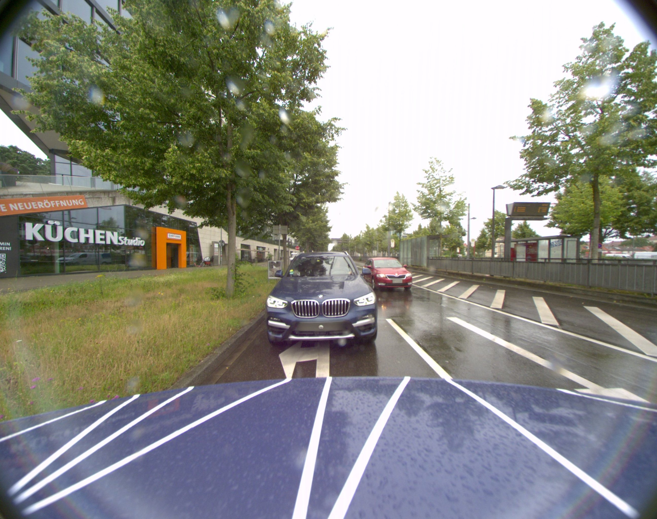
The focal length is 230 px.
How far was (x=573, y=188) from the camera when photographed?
834cm

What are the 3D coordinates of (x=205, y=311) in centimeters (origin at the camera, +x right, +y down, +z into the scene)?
(-307, 121, 570)

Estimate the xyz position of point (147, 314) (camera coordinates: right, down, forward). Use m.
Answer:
(-4.35, 1.26, 5.51)

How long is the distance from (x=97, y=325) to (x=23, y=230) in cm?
1443

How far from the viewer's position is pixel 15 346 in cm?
354

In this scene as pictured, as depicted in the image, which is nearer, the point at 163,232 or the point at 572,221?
the point at 572,221

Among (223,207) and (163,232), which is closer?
(223,207)

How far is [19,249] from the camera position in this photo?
40.5 ft

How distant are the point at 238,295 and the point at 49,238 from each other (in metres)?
15.0

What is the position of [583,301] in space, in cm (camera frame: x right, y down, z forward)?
(772, 120, 702)

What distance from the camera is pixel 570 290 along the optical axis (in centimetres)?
785

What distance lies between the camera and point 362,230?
188 ft

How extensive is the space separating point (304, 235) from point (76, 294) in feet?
101

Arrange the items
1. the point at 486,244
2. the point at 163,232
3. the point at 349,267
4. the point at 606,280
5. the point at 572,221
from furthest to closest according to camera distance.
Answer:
1. the point at 486,244
2. the point at 163,232
3. the point at 572,221
4. the point at 606,280
5. the point at 349,267

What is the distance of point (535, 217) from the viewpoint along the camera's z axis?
10.4 metres

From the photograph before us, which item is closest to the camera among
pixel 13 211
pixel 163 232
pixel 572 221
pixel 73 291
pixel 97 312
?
pixel 97 312

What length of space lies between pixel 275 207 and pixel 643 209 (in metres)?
35.6

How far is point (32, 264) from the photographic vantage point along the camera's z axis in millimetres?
17726

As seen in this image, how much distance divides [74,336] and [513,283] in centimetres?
1362

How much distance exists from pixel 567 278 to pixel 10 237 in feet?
82.5

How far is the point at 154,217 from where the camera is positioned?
36.4m

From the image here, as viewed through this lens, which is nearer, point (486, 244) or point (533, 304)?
point (533, 304)

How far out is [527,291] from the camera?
29.7ft
